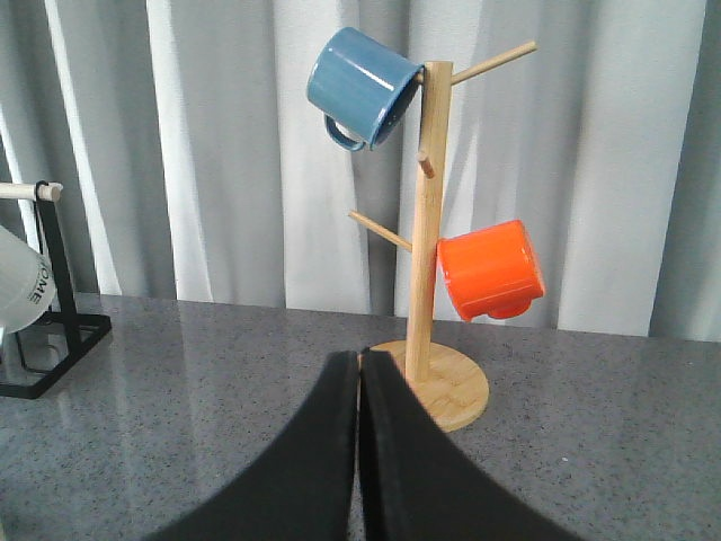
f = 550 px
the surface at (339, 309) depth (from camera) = 0.665 m
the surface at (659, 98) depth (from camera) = 0.508 m
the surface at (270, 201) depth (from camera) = 0.649 m
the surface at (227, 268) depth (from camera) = 0.680 m
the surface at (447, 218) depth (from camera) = 0.589 m
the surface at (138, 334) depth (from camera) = 0.608 m
